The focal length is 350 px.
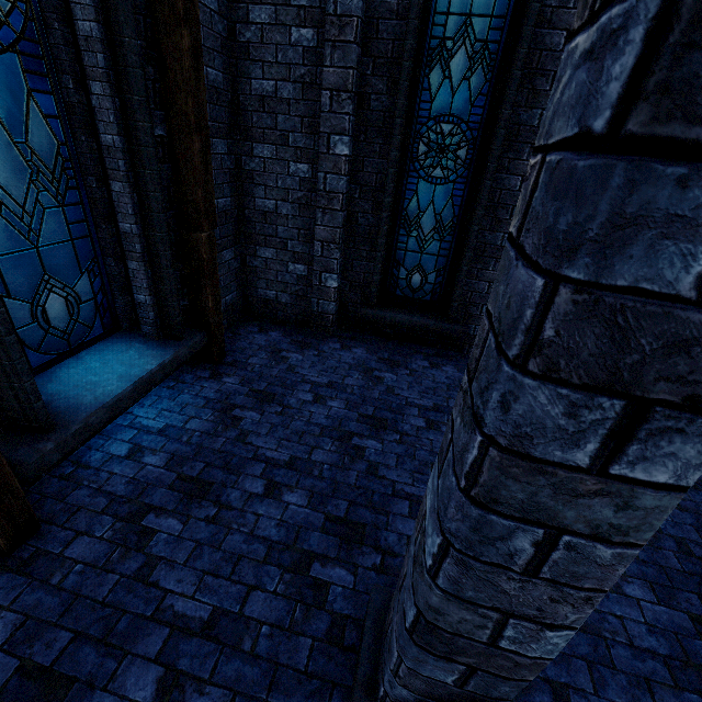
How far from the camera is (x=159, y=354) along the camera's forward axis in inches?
161

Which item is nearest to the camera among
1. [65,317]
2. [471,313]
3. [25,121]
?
[25,121]

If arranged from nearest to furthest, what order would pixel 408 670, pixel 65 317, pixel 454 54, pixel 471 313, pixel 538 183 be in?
1. pixel 538 183
2. pixel 408 670
3. pixel 65 317
4. pixel 454 54
5. pixel 471 313

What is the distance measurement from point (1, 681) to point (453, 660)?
2691 mm

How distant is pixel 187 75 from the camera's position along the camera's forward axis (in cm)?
347

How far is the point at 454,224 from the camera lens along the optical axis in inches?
215

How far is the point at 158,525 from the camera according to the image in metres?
2.97

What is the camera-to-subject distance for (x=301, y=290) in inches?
240

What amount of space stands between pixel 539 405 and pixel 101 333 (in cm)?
466

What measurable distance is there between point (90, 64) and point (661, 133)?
4226 mm

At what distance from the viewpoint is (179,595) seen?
2551 mm

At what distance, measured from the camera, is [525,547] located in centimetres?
94

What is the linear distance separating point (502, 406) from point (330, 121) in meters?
5.13

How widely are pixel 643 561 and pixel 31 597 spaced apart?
193 inches

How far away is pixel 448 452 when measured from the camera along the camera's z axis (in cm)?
116

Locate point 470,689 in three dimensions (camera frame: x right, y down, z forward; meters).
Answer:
(0.47, 1.32, 1.37)

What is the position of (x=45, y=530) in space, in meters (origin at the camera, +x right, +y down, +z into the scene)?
(-2.48, 1.46, 2.85)

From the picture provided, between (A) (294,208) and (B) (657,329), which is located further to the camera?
(A) (294,208)

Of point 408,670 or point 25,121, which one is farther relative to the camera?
point 25,121

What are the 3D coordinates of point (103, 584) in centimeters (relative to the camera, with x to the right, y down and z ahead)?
(-181, 170, 256)

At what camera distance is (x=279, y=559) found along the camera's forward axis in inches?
112

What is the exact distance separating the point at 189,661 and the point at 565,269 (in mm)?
3019

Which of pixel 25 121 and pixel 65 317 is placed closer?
pixel 25 121
